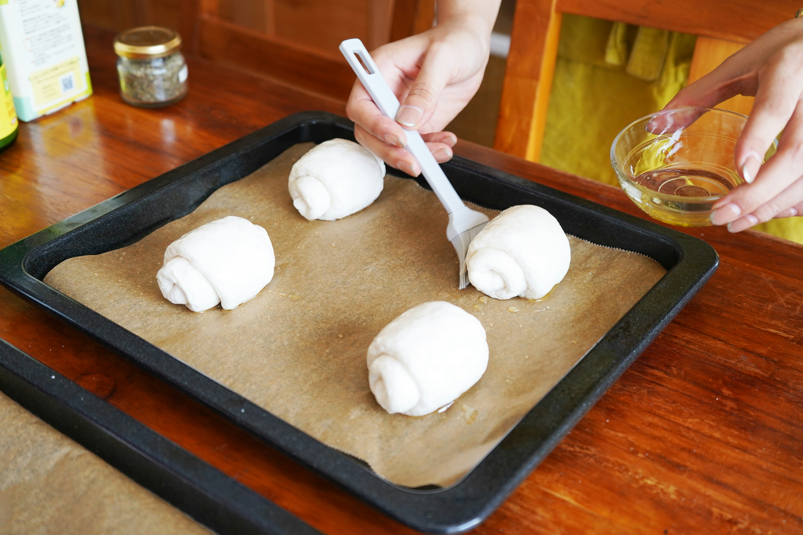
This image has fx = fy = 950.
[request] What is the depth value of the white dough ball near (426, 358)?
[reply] Roughly 51.1 centimeters from the viewpoint.
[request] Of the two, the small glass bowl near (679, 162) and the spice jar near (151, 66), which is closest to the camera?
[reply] The small glass bowl is closest.
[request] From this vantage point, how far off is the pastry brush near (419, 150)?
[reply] Depth: 63.5 centimeters.
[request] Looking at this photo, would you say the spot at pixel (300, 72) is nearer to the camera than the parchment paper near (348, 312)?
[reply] nope
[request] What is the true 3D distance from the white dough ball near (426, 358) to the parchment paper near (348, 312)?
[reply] Estimated: 9.3 centimeters.
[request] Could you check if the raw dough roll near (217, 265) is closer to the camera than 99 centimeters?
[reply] yep
